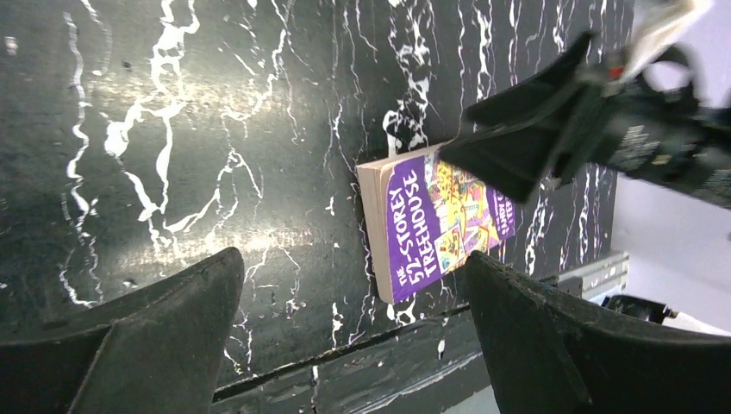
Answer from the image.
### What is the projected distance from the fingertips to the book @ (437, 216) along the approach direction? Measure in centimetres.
approximately 14.5 centimetres

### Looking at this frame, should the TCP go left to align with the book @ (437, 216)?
no

